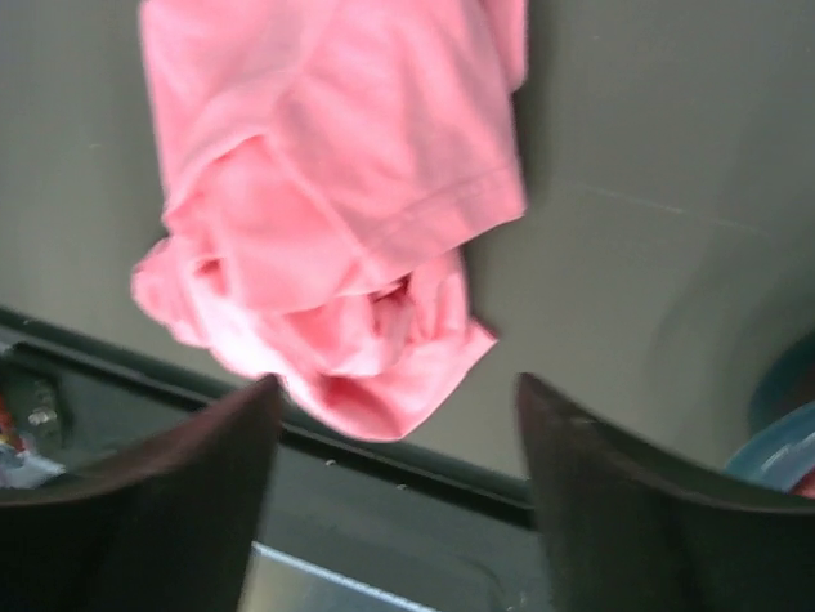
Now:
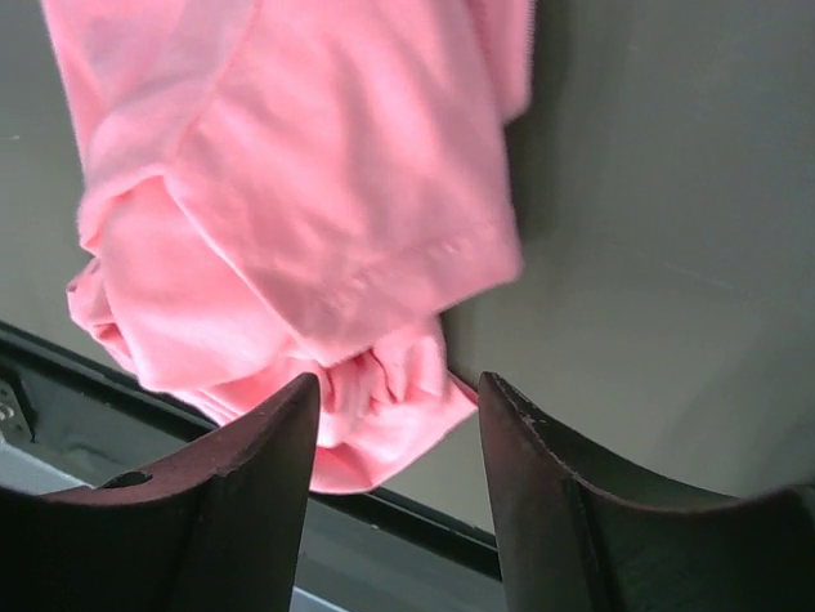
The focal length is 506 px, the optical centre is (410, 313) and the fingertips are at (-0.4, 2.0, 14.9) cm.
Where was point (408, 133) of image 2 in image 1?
[445, 98]
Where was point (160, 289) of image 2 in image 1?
[256, 224]
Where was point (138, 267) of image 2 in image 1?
[239, 207]
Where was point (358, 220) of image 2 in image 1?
[408, 165]
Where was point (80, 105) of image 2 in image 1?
[167, 111]
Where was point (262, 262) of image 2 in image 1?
[339, 197]
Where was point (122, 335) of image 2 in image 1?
[221, 266]
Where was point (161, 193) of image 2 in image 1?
[258, 150]
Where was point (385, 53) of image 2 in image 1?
[430, 39]
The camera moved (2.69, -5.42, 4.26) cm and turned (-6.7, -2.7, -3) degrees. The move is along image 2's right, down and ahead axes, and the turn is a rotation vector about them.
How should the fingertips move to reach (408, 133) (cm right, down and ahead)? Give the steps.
Same point in image 1: (445, 98)
Lens distortion: small
With the camera's turn undone = (445, 98) rotated by (6.7, 2.7, 3) degrees = (485, 26)
Parallax in y = 26 - 133 = -107 px
Pixels from centre = 26 - 313 = -287 px
Depth = (focal length * move down - pixels from centre * move ahead) / parallax = (506 * (-5.42) - (-287) * 4.26) / (-107) = (-2742.52 - (-1222.62)) / (-107) = -1519.9 / (-107) = 14.2 cm
Right of the camera = (x - centre x) * depth / focal length = (408 - 410) * 14.2 / 506 = -0.1 cm
Down from the camera = (y - centre y) * depth / focal length = (133 - 313) * 14.2 / 506 = -5.1 cm
From the fingertips = (right, down, depth) - fingertips = (-0.1, -5.1, 14.2) - (-0.4, 2.0, 14.9) = (0.3, -7.1, -0.7) cm
Would closing now pinch that exact spot? no
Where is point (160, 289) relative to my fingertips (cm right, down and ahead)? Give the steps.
Same point in image 1: (256, 224)
Lens distortion: small
With the camera's turn undone = (256, 224) rotated by (6.7, 2.7, 3) degrees = (284, 155)
Parallax in y = 155 - 289 = -134 px
Pixels from centre = 155 - 313 = -158 px
Depth = (focal length * move down - pixels from centre * move ahead) / parallax = (506 * (-5.42) - (-158) * 4.26) / (-134) = (-2742.52 - (-673.08)) / (-134) = -2069.44 / (-134) = 15.4 cm
Right of the camera = (x - centre x) * depth / focal length = (160 - 410) * 15.4 / 506 = -7.6 cm
Down from the camera = (y - centre y) * depth / focal length = (289 - 313) * 15.4 / 506 = -0.7 cm
From the fingertips = (right, down, depth) - fingertips = (-7.6, -0.7, 15.4) - (-0.4, 2.0, 14.9) = (-7.2, -2.7, 0.5) cm
Would closing now pinch that exact spot? no
